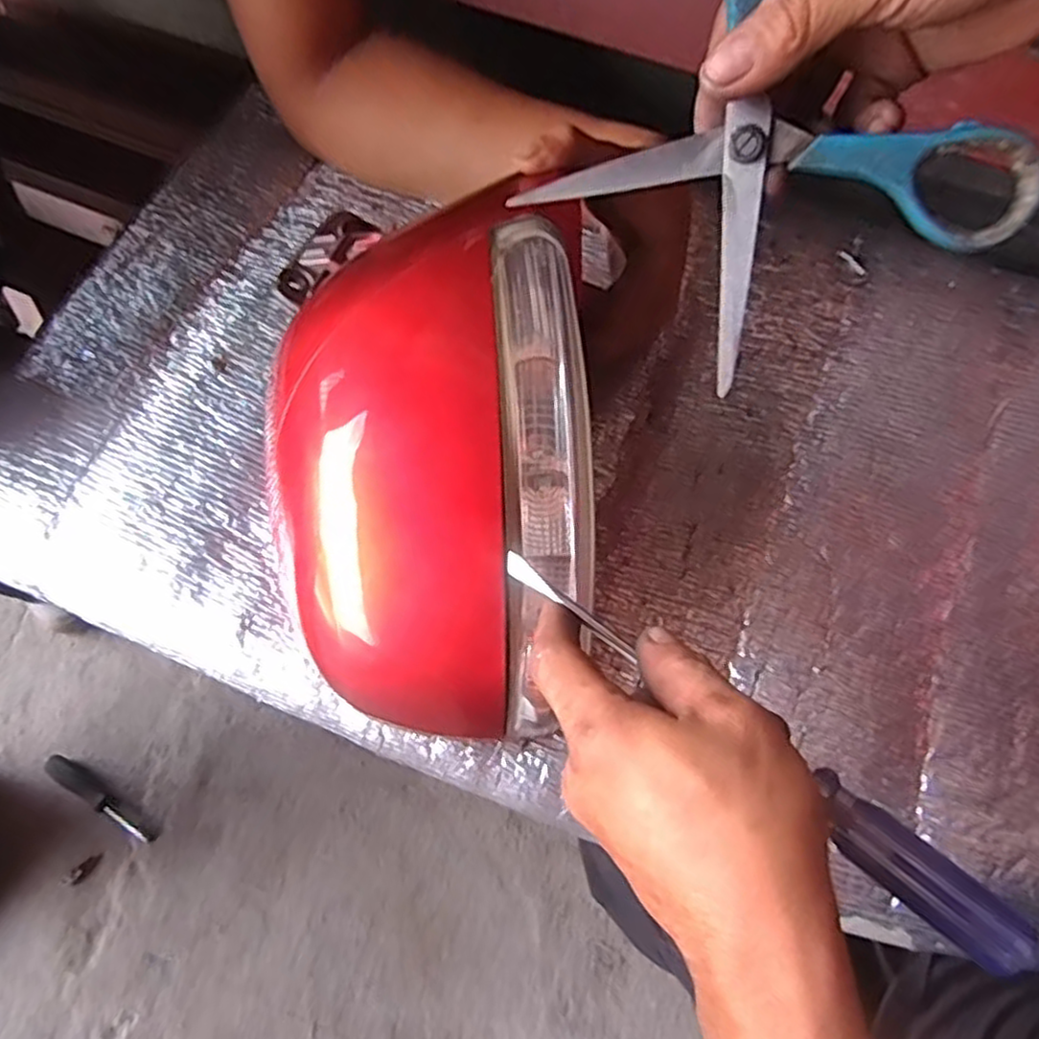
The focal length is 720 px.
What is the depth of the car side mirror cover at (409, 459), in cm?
35.2
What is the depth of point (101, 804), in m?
0.78
